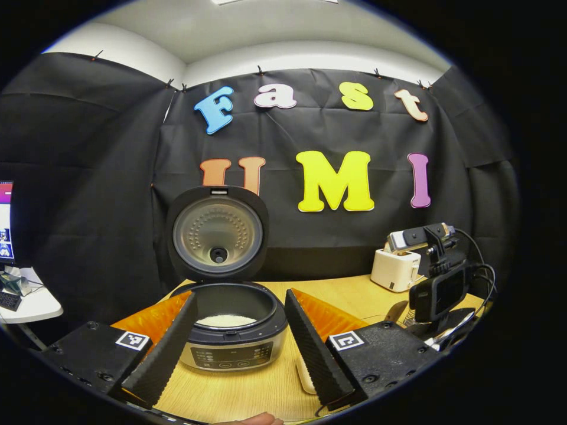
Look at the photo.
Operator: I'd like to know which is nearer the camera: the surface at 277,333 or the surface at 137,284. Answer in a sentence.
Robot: It's the surface at 277,333.
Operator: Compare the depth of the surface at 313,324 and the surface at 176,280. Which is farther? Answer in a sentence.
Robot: The surface at 176,280 is further away.
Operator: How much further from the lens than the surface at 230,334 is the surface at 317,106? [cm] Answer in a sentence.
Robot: That's about 55.7 cm.
